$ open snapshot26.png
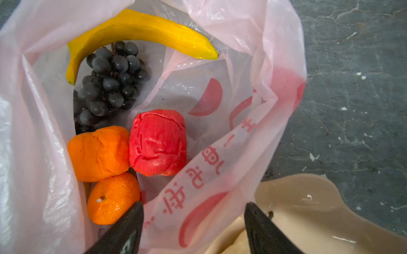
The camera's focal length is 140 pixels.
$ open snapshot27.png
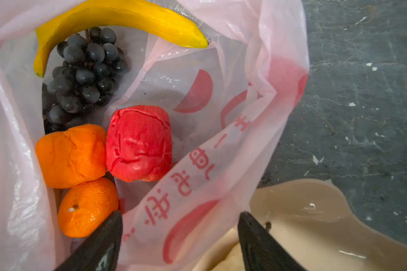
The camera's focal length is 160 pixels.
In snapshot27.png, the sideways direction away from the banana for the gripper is right.
